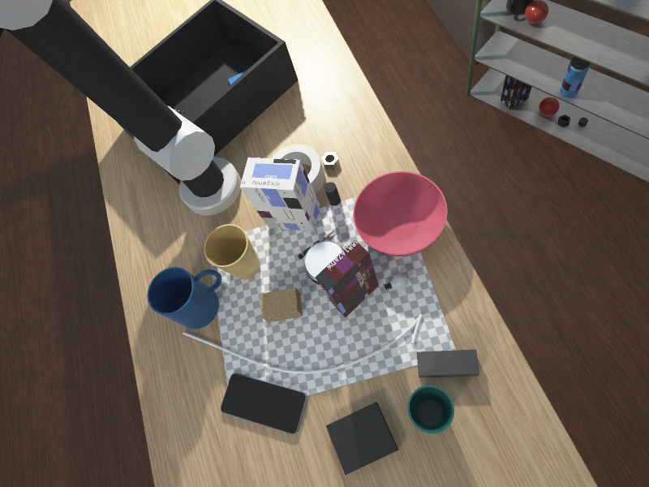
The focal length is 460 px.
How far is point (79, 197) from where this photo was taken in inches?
83.48

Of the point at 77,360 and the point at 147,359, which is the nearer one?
the point at 147,359

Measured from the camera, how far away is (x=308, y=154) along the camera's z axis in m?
0.975

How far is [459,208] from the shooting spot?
1.736 m

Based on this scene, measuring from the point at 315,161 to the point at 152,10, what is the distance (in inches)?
31.00

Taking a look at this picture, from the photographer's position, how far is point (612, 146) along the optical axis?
170.8 centimetres

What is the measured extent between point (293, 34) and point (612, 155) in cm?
125.5

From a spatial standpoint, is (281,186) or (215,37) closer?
(281,186)

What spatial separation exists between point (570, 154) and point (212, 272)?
1.474 metres

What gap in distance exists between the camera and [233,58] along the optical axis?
3.916 ft

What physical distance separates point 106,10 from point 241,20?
0.562m

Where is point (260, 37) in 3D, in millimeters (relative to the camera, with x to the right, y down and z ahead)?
(-150, -479, 1082)

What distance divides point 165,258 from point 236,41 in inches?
24.03

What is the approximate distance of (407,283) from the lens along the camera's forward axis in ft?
2.809

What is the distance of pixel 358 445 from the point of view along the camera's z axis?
76.0 centimetres

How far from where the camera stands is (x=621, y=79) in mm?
1816

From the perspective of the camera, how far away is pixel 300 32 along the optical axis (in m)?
1.188

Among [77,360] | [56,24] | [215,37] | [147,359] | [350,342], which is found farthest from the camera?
[77,360]

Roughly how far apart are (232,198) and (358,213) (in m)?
0.288

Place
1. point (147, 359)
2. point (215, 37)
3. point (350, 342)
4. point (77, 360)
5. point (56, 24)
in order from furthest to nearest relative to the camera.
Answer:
point (77, 360), point (215, 37), point (147, 359), point (350, 342), point (56, 24)

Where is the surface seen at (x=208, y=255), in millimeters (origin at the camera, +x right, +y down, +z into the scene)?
(-216, 22, 868)

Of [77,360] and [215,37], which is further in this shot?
[77,360]

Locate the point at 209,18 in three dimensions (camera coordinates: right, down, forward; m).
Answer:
(-0.282, -0.553, 1.140)
